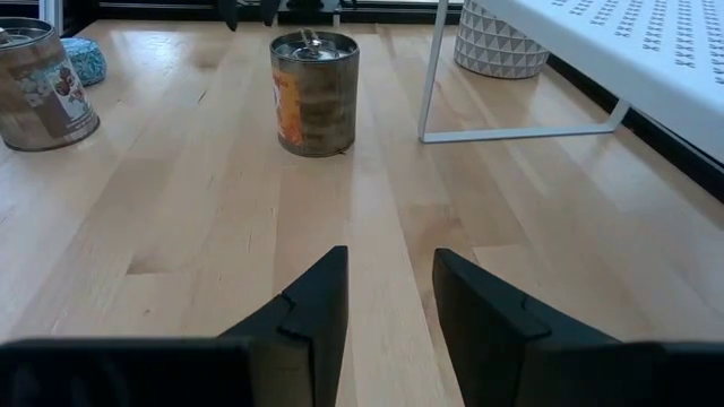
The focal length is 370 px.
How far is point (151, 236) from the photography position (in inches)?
10.15

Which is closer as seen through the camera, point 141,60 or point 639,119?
point 639,119

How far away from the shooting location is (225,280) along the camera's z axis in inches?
9.20

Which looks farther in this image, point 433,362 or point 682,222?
point 682,222

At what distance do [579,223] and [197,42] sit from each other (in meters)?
0.549

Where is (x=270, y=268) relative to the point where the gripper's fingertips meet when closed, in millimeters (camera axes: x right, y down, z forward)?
(-69, 25, 133)

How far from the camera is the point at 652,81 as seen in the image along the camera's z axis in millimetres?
123

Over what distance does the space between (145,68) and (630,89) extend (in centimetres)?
52.2

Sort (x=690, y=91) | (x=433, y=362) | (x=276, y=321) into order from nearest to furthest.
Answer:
(x=276, y=321), (x=690, y=91), (x=433, y=362)

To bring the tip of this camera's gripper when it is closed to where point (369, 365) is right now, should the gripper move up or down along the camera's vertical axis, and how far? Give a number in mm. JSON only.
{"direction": "down", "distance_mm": 69}

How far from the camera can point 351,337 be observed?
209mm

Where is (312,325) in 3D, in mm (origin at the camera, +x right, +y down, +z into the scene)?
(-8, 21, 63)

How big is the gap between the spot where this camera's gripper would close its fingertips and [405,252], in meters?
0.151

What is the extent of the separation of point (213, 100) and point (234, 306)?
0.279 meters

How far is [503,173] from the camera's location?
334 millimetres

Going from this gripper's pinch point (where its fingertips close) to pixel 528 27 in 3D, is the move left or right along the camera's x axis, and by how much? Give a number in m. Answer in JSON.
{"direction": "right", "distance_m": 0.075}

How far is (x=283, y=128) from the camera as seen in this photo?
0.334 meters

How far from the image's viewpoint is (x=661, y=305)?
234 mm

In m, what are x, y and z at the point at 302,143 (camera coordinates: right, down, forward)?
(-0.051, -0.053, 0.331)

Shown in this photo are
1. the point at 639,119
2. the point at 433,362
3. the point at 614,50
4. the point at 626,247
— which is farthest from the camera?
the point at 639,119

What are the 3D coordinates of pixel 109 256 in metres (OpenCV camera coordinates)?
(-0.167, 0.036, 0.243)

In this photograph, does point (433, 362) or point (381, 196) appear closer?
point (433, 362)

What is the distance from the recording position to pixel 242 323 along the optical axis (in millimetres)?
64

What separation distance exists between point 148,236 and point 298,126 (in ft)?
0.477

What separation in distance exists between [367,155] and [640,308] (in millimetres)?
234

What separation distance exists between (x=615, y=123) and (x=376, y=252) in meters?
0.326

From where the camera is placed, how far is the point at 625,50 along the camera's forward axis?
5.45 inches
